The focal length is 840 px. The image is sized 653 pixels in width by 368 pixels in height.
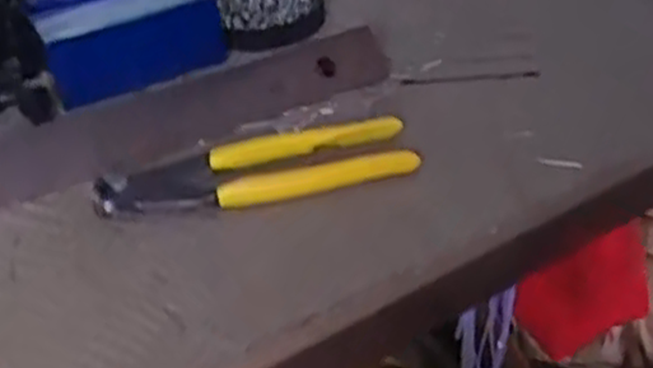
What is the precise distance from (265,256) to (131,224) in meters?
0.08

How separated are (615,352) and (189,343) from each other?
33.90 inches

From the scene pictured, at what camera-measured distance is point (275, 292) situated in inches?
15.13

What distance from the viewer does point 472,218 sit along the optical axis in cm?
41.7

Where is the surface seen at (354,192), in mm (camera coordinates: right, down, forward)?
(15, 5, 437)

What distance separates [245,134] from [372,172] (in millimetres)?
89

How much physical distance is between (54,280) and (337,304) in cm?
13.7

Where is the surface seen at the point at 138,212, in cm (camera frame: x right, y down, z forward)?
(-9.6, 1.4, 43.9)

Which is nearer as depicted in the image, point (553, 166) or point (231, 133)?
point (553, 166)

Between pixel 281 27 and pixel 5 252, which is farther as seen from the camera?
pixel 281 27

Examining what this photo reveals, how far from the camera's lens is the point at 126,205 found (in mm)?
441

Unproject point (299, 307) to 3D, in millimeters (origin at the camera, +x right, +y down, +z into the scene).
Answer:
(-12, 55, 378)

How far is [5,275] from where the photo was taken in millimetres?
415

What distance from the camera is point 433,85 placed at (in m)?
0.52

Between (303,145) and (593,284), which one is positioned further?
(593,284)

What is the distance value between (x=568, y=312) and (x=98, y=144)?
503 millimetres

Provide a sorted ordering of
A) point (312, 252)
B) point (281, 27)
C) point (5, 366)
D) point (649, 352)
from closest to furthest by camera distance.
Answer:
point (5, 366) < point (312, 252) < point (281, 27) < point (649, 352)

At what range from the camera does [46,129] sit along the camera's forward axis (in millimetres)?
515

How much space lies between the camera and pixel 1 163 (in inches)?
19.30

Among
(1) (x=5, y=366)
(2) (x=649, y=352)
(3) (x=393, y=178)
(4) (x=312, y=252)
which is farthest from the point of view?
(2) (x=649, y=352)

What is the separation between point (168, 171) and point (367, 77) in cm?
13.7

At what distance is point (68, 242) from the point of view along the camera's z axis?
42.7 cm

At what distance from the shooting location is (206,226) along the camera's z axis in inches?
16.76
